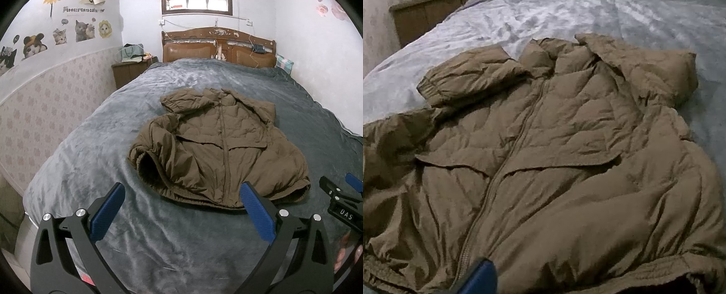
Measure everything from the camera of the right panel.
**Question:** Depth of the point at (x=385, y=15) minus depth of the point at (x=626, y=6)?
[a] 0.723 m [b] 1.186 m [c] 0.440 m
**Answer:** [a] 0.723 m

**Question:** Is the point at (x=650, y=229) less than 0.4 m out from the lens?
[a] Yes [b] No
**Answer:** [a] Yes

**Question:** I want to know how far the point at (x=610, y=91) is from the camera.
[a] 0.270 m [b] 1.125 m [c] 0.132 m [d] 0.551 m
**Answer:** [d] 0.551 m

